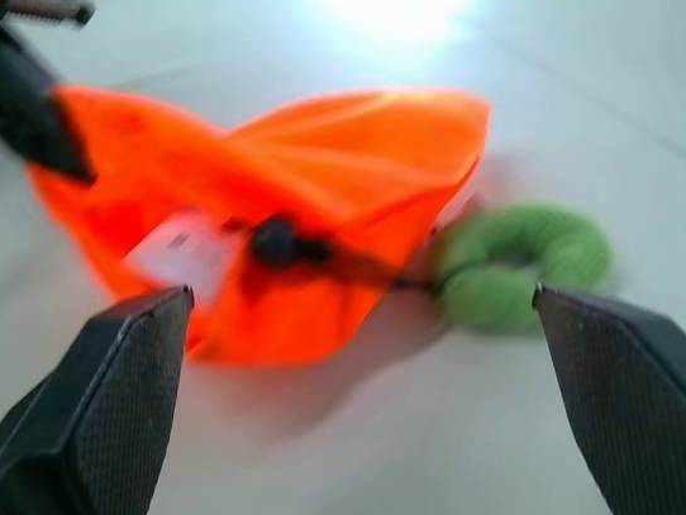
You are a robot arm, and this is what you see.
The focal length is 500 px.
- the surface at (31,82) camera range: 17.4 cm
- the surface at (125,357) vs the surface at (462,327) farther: the surface at (462,327)
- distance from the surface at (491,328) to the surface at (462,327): 1.0 cm
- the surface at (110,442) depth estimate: 6.2 cm
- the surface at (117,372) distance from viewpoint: 6.5 cm
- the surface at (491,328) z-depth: 17.8 cm
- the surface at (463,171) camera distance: 19.3 cm
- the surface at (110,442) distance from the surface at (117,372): 0.9 cm
